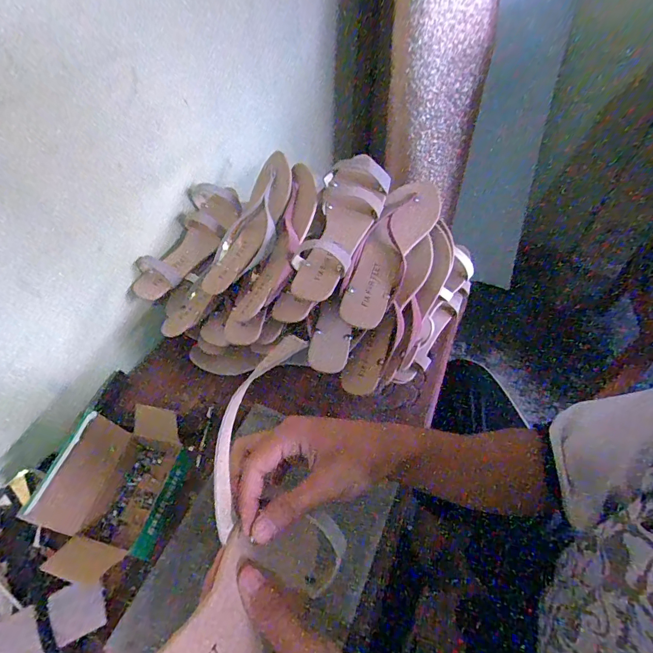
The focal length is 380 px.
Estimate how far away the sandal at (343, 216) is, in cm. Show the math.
Opposite edges: (367, 155), (309, 302)
Actual size ≈ 20.7 cm
Size in the image = √((367 − 309)² + (302 − 155)²) = 158 px
Distance = focal length × actual size / size in the image = 380 × 20.7 / 158 = 49.8 cm
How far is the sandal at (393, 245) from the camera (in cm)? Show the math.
Opposite edges: (426, 182), (354, 327)
Actual size ≈ 21.5 cm
Size in the image = √((426 − 354)² + (327 − 182)²) = 162 px
Distance = focal length × actual size / size in the image = 380 × 21.5 / 162 = 50.4 cm
